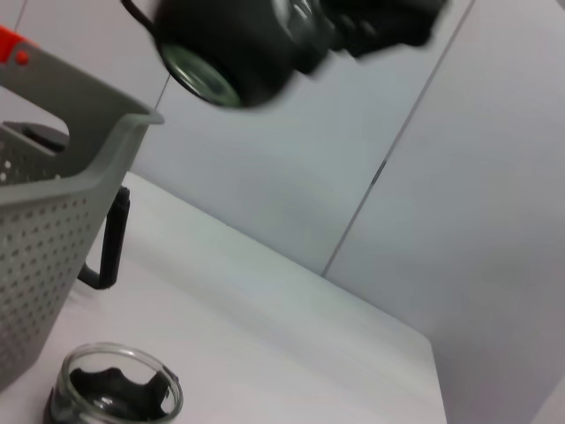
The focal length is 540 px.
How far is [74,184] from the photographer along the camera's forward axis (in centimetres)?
26.4

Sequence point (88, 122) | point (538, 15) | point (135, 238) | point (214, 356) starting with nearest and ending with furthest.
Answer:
1. point (88, 122)
2. point (214, 356)
3. point (135, 238)
4. point (538, 15)

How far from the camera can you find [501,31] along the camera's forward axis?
800 millimetres

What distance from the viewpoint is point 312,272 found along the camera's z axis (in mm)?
917

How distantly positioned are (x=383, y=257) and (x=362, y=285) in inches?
2.36

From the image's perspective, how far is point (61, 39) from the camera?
0.94 m

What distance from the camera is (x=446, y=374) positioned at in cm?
88.4

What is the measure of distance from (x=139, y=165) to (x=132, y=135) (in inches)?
26.87

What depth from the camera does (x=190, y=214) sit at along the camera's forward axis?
877 mm

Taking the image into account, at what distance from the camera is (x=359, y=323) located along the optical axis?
0.78m

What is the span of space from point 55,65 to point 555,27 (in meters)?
0.71

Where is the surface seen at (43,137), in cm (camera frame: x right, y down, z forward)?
(-19.0, -6.4, 44.4)

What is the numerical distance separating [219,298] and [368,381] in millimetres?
192

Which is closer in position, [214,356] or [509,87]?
[214,356]

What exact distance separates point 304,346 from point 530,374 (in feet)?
1.48

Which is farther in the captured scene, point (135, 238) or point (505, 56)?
point (505, 56)

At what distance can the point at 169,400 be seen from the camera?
0.34 metres

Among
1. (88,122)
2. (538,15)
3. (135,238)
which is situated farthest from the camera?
(538,15)

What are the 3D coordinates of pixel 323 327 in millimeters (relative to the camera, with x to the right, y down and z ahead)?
(61, 144, 694)

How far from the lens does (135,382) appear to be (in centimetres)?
36.7

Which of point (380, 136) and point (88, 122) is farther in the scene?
point (380, 136)

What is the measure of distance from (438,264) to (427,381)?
0.23 meters

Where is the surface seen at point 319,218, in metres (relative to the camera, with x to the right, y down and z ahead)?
(0.072, 0.005, 0.903)
